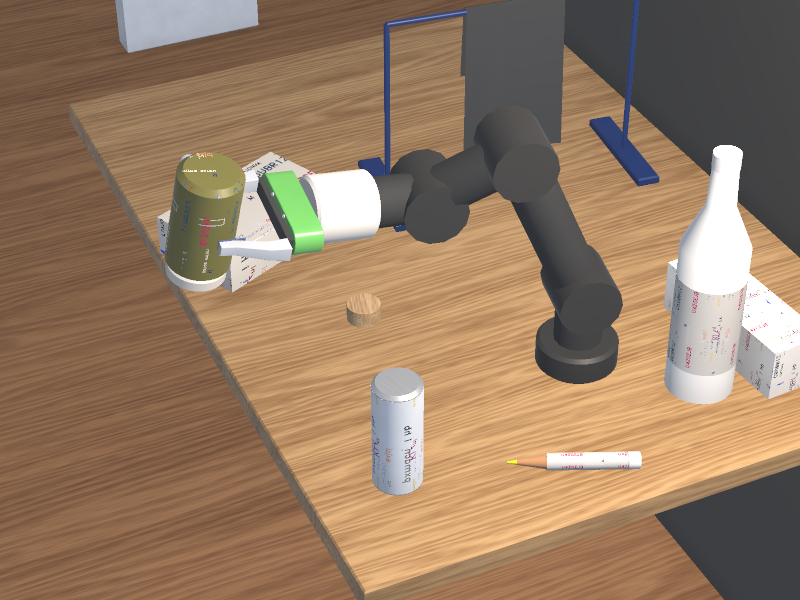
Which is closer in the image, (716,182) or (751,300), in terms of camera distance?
(716,182)

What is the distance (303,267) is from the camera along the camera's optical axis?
2.150 metres

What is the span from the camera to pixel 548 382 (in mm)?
1975

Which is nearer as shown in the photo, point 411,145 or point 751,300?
point 751,300

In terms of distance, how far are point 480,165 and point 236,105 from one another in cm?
72.7

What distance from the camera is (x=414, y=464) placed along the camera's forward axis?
1.806 m

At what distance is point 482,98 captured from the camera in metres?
2.218

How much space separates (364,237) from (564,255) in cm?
21.5

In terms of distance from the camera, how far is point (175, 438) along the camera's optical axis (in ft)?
9.397

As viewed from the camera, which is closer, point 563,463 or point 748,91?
point 563,463

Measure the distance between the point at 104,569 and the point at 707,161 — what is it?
107.0cm

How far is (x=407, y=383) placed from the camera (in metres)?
1.763

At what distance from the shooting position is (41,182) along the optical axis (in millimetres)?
3470

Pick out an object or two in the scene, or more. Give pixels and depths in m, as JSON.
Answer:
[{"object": "jar", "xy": [203, 220], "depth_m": 1.735}, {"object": "can", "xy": [397, 430], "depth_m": 1.770}]

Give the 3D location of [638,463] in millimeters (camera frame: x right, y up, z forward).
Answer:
(249, -171, 1849)

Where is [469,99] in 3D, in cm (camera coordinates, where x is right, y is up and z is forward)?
(8.7, 25.1, 221.8)

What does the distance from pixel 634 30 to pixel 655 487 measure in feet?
2.199

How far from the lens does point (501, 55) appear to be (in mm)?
2190
